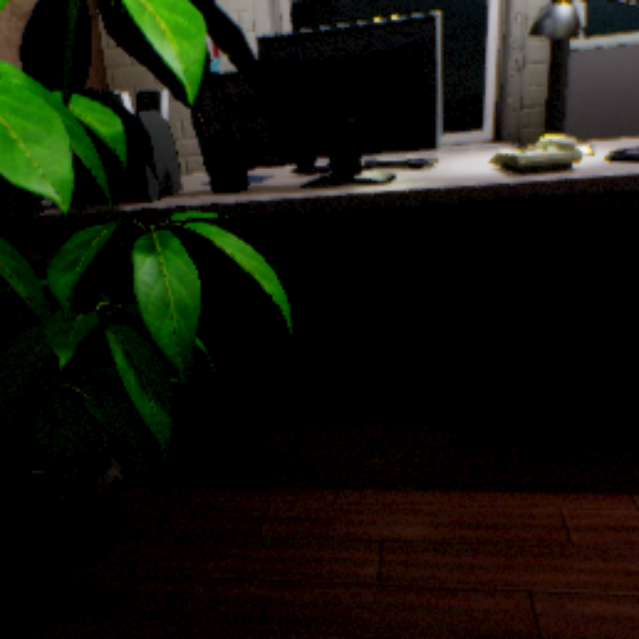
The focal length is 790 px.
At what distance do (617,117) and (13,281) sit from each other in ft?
10.1

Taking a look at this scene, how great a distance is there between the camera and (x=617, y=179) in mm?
2260

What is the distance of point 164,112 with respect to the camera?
2604mm

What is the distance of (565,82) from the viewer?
3.97m

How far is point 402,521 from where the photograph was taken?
2263mm

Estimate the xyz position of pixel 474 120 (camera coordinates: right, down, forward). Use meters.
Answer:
(0.79, -1.02, 4.68)

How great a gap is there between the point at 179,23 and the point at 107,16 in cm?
49

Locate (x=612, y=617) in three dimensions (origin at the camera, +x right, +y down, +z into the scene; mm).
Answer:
(659, 692, 1825)

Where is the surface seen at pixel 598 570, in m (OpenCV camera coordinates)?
(0.68, 0.64, 2.01)

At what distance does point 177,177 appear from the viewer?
267 cm

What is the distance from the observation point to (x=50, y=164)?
1.50m

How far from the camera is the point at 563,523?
2.23 metres

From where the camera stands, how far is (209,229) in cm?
194

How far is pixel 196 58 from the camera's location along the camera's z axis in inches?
65.7
